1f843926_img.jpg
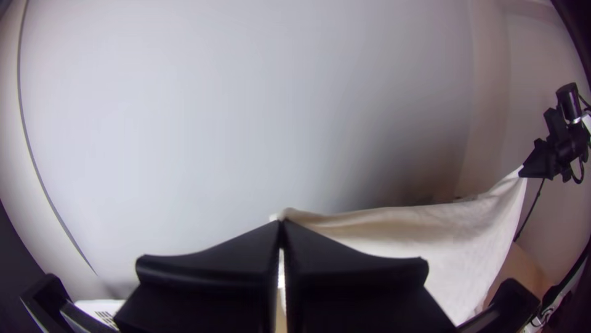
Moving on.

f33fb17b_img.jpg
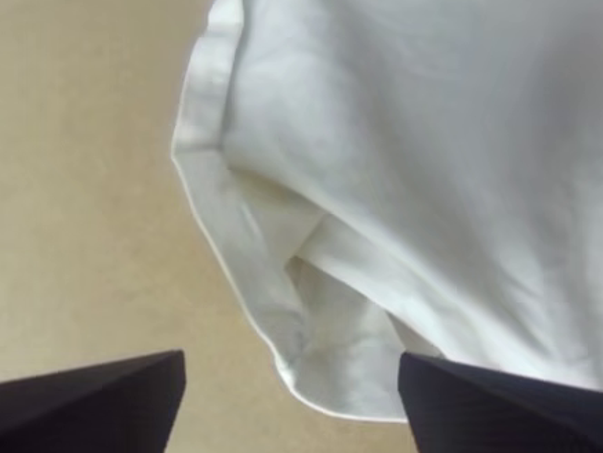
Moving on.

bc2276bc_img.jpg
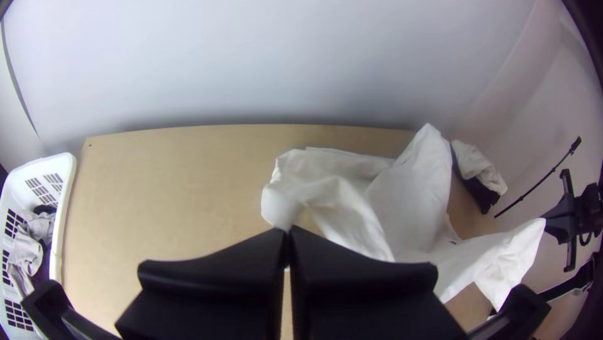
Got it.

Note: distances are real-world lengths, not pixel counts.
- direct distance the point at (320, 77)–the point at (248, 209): 383 millimeters
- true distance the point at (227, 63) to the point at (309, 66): 197 millimeters
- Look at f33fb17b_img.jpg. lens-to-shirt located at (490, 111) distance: 210 millimeters
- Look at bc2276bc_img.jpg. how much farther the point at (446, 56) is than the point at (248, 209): 146 millimeters
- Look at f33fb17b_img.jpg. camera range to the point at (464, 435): 75 millimeters
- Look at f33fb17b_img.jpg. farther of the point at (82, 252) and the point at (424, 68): The point at (424, 68)
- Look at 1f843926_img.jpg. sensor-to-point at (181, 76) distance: 408 millimeters
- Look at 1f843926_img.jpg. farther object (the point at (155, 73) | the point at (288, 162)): The point at (288, 162)
